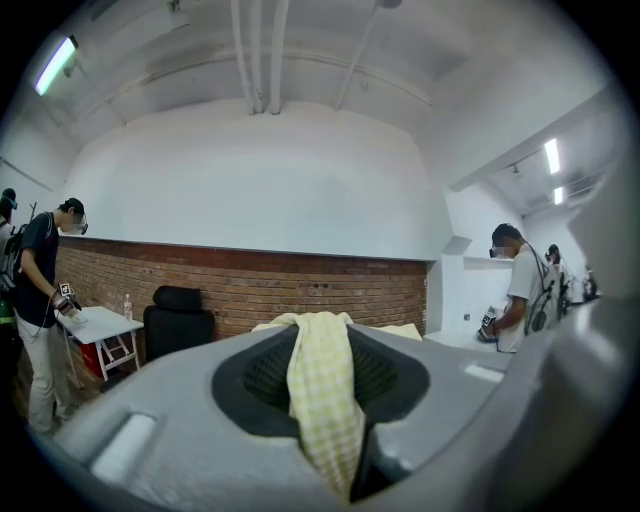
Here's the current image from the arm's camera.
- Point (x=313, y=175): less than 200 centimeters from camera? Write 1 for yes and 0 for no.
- 1
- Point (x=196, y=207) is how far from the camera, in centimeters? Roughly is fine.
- approx. 90 centimeters
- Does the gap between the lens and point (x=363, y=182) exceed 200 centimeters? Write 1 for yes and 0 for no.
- 0
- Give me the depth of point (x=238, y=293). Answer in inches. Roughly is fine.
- approx. 40 inches
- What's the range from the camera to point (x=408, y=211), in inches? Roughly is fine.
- approx. 49 inches
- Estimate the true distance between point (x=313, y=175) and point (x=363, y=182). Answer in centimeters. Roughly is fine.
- approx. 43 centimeters
